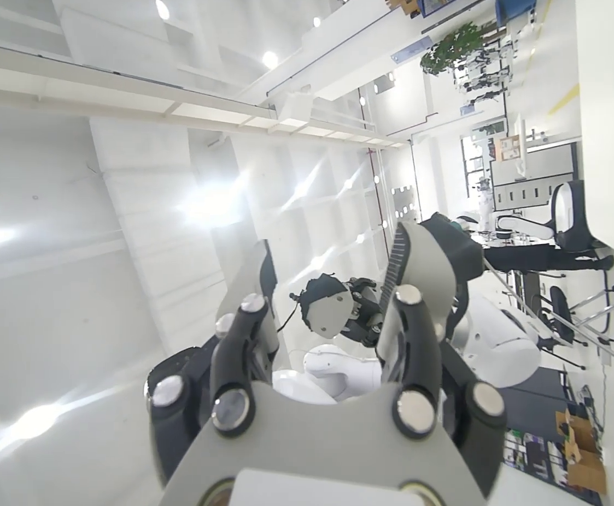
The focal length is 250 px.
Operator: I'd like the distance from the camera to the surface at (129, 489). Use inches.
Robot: About 180.6 in.
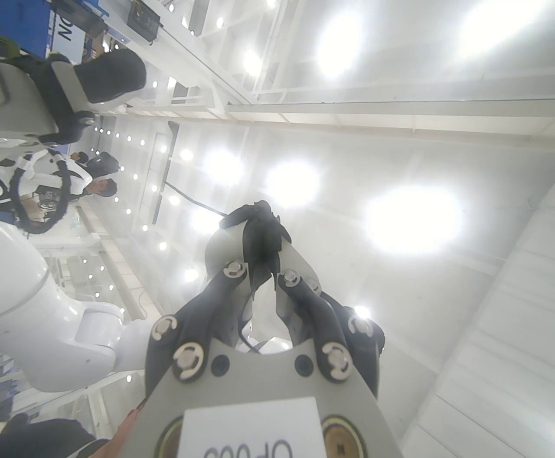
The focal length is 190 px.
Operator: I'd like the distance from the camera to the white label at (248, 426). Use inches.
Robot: About 1.8 in.
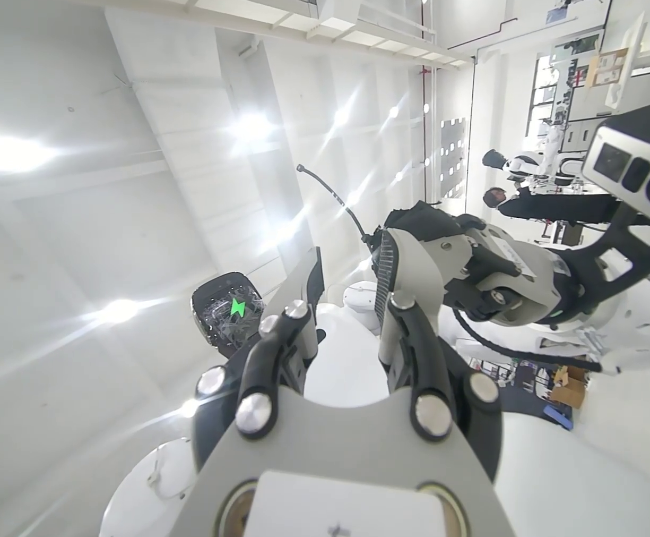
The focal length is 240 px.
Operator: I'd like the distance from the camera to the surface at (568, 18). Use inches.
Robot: About 137.1 in.
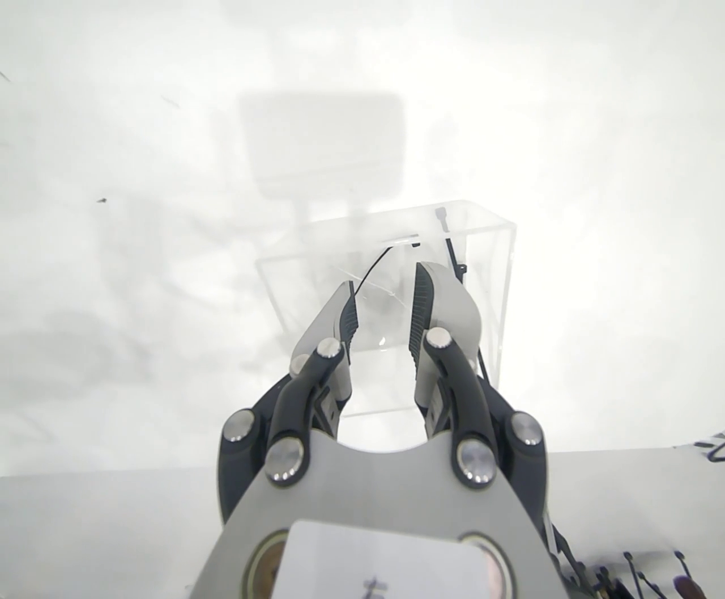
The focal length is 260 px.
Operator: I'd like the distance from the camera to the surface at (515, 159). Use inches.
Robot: About 4.6 in.
